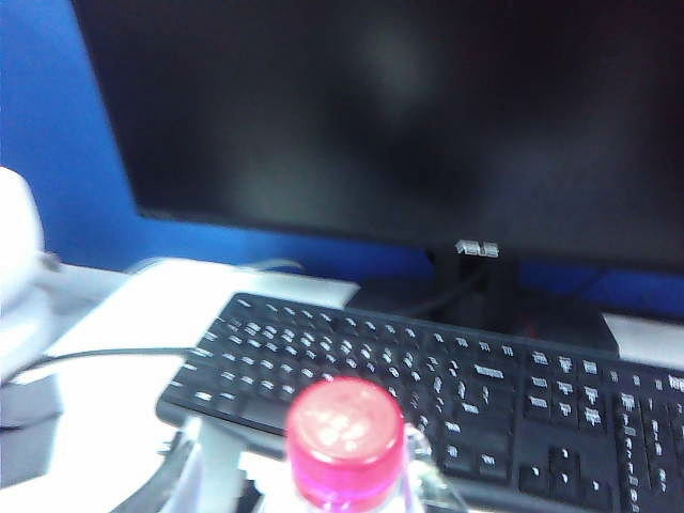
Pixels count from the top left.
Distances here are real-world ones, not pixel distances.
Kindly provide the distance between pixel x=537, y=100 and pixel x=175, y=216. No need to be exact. 306 mm
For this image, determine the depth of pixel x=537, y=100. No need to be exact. I'd estimate 303 mm.
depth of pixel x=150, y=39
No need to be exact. The depth is 350 mm.
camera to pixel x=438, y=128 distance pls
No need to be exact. Around 328 mm.
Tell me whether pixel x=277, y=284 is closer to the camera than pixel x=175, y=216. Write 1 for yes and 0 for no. 0
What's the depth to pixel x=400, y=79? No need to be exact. 317 mm from the camera.
